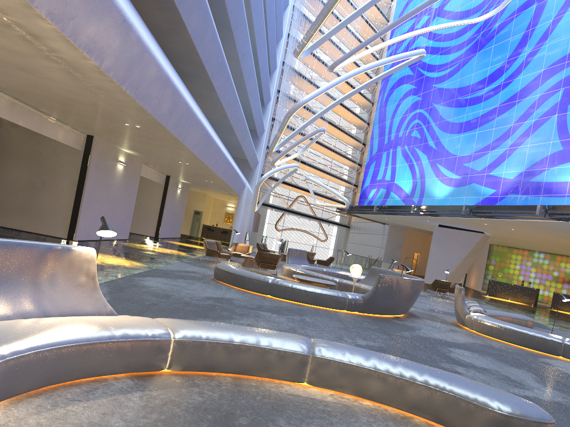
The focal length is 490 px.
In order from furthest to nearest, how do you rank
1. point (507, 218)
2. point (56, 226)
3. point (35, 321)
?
point (507, 218) → point (56, 226) → point (35, 321)

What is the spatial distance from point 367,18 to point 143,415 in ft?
196

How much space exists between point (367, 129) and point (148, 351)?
6078 cm

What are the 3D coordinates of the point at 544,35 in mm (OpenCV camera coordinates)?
(13055, -9788, 24802)

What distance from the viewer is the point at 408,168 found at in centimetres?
3493

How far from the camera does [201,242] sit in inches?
1252

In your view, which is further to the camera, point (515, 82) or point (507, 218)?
point (515, 82)

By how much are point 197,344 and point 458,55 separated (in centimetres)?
3208

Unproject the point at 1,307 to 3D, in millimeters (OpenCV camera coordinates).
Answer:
(-2199, 597, 3826)

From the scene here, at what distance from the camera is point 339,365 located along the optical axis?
476 cm

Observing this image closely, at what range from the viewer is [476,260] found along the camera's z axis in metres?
40.1

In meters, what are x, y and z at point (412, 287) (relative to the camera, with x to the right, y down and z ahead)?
(3.02, 1.36, 11.68)

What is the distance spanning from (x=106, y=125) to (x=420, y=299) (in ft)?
41.3

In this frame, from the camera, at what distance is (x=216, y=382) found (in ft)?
14.8

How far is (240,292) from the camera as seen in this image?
10.9 m

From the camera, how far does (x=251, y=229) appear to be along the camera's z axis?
44895 millimetres

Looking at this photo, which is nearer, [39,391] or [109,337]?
[39,391]

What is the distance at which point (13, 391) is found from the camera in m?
3.23

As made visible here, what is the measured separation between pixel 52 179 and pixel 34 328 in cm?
1362

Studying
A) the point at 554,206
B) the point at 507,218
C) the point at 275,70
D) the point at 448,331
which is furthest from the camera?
the point at 275,70

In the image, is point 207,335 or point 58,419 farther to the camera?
point 207,335

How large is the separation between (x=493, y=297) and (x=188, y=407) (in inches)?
1263

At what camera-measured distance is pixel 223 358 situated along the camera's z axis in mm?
4639
